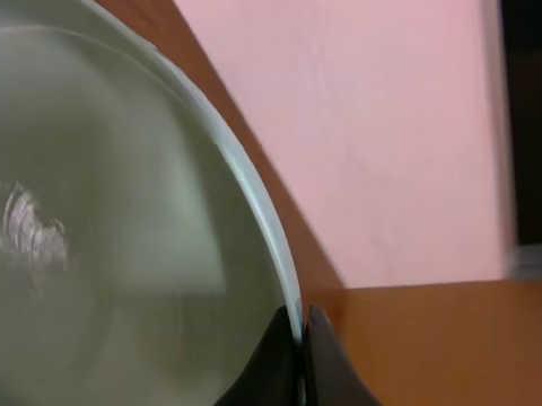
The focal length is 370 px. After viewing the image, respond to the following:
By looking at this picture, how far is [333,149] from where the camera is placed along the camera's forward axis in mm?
619

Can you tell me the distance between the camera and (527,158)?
1.786 feet

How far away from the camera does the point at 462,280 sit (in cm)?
79.2

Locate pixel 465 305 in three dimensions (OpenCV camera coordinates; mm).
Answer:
(410, 215, 743)

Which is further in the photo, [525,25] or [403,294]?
[403,294]

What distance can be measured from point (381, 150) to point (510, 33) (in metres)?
0.237

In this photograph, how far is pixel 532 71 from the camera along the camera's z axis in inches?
17.93

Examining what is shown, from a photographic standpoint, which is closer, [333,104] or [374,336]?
[333,104]

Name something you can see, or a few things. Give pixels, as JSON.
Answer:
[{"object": "pale plate", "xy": [85, 226]}]

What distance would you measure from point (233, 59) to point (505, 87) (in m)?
0.384

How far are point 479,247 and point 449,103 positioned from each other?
13.82 inches

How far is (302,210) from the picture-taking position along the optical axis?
751 mm

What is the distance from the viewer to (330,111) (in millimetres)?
564

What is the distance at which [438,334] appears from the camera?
73.0 cm

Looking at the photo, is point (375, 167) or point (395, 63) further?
point (375, 167)

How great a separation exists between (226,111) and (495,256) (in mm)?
604

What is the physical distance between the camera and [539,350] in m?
0.610

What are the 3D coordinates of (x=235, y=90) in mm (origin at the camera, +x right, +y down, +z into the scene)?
(-55, -177, 581)
